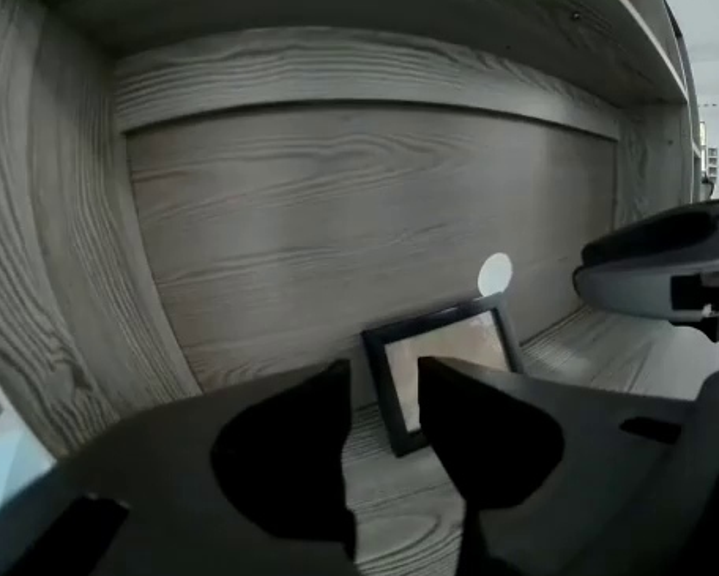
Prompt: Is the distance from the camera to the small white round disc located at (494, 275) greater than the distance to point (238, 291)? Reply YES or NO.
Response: YES.

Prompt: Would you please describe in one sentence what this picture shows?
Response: A wrist or gripper camera looks past dark gripper fingers into a grey wood-grain shelf, where a dark-framed picture leans near a white round spot on the back panel.

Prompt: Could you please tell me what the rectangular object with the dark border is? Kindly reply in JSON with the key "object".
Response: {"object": "picture frame"}

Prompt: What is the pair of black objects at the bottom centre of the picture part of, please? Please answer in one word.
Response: Gripper

